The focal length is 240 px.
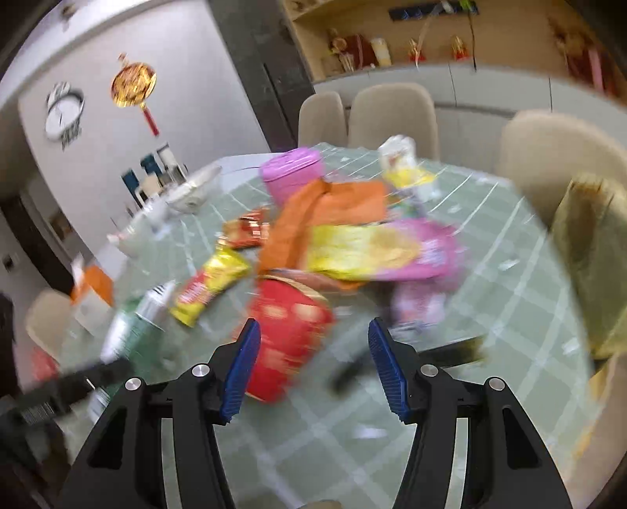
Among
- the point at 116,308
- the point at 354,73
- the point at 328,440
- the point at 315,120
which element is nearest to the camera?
the point at 328,440

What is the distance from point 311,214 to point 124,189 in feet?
6.26

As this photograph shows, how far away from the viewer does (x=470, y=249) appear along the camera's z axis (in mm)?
216

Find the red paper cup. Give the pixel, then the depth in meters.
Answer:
(290, 337), 0.153 meters

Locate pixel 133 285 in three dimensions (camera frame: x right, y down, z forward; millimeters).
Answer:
(-377, 47, 402)

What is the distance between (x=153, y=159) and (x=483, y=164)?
1426 mm

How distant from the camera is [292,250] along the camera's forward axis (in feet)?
0.75

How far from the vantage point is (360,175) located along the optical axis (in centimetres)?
40.9

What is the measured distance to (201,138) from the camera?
1611 mm

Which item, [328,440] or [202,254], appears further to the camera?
[202,254]

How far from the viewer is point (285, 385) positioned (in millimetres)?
179

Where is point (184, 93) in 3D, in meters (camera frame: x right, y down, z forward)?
(-1.018, -1.325, 1.345)

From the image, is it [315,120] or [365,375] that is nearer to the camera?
[365,375]

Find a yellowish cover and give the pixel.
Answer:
(592, 255)

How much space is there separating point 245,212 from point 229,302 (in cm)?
22.2

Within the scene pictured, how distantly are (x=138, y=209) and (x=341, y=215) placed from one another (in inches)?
41.18

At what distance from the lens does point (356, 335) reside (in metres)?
0.20

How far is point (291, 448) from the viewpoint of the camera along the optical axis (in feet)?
0.45

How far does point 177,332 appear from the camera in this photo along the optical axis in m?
0.26
